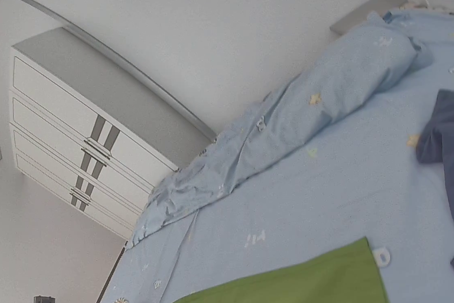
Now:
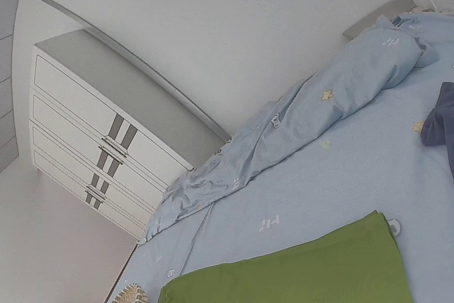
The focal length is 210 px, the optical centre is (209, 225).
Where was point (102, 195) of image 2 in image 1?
[87, 197]
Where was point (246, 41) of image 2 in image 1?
[231, 37]
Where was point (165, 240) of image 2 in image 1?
[152, 246]
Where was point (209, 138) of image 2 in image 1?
[194, 136]
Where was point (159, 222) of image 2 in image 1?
[145, 226]
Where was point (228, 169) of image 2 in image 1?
[212, 175]
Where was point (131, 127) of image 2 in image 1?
[114, 129]
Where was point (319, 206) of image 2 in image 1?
[306, 224]
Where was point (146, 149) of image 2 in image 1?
[130, 151]
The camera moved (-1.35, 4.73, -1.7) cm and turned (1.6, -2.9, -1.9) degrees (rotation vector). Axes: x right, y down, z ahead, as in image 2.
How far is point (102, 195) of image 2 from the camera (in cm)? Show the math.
Match in image 1: (87, 197)
Lens distortion: too large to triangulate
Estimated depth ~ 210.2 cm
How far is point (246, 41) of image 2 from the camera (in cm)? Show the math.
Match in image 1: (231, 37)
Lens distortion: too large to triangulate
Estimated depth ~ 108.8 cm
